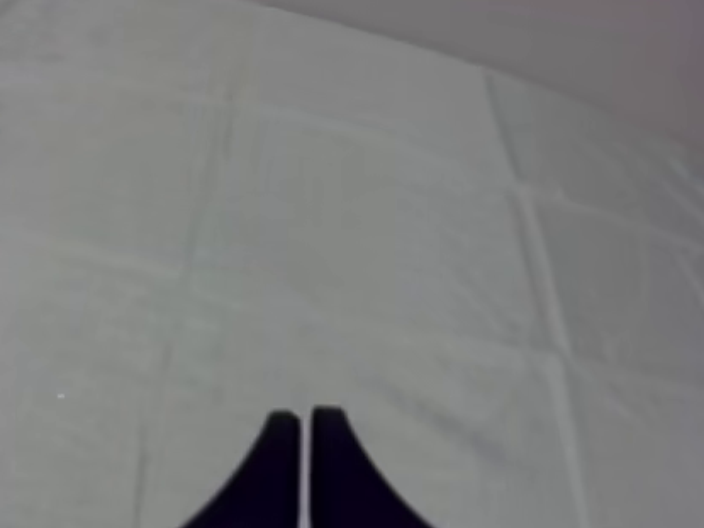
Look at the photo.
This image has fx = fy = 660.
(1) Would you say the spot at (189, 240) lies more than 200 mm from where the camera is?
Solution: yes
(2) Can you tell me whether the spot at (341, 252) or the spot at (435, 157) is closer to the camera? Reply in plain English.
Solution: Looking at the spot at (341, 252) and the spot at (435, 157), what sits nearer the lens is the spot at (341, 252).
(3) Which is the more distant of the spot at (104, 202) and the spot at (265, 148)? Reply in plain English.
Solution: For the spot at (104, 202) versus the spot at (265, 148), the deeper object is the spot at (265, 148).
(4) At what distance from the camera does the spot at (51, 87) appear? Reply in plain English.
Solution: Measured from the camera, the spot at (51, 87) is 425 mm away.
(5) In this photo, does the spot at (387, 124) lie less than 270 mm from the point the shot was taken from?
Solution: no
